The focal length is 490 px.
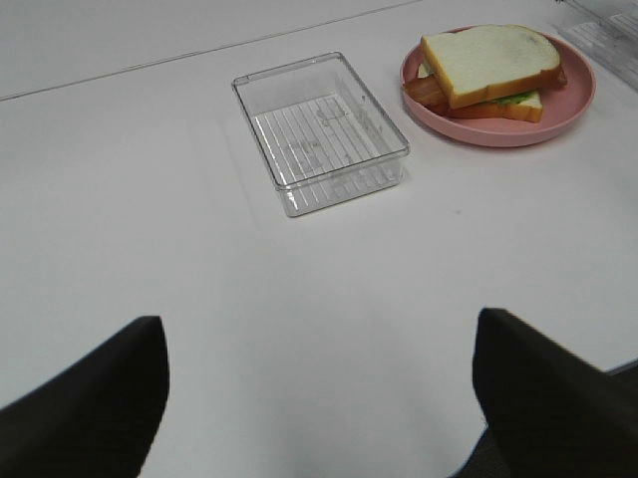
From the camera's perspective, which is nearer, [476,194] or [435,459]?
[435,459]

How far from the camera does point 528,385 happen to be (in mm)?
95

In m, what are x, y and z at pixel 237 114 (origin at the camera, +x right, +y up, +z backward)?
(-0.095, 0.124, -0.591)

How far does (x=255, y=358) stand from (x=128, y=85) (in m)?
0.433

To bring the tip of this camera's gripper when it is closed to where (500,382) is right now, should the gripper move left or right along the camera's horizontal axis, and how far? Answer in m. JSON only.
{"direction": "right", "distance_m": 0.039}

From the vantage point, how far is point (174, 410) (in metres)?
0.358

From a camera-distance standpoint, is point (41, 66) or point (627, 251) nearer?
point (627, 251)

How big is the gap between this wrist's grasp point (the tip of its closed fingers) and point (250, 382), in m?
0.268

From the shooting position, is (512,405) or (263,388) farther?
(263,388)

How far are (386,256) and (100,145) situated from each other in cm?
35.5

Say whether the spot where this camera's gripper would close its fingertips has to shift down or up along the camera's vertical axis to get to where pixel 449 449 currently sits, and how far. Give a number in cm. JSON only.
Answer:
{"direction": "down", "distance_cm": 12.2}

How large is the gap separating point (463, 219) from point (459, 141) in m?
0.112

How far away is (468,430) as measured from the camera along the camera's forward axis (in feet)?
1.097

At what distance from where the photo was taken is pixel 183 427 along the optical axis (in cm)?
34.9

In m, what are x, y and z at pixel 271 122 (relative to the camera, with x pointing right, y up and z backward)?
(-0.053, 0.110, -0.576)

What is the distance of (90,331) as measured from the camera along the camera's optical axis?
0.407 m

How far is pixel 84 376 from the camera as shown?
8.8 centimetres

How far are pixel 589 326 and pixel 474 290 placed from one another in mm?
87

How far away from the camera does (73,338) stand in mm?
404

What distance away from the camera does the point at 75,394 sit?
0.270ft

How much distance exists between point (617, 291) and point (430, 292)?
0.484ft

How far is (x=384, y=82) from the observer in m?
0.614

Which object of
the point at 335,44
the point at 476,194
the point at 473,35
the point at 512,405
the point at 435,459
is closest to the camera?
the point at 512,405

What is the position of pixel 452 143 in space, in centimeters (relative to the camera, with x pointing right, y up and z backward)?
(14.5, 7.9, -53.0)

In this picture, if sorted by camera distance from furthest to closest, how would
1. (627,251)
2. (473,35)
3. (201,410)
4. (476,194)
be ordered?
(473,35) > (476,194) > (627,251) > (201,410)

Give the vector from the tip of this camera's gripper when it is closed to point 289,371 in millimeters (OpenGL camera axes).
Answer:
(-21, -85, -250)

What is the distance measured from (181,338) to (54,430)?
0.338m
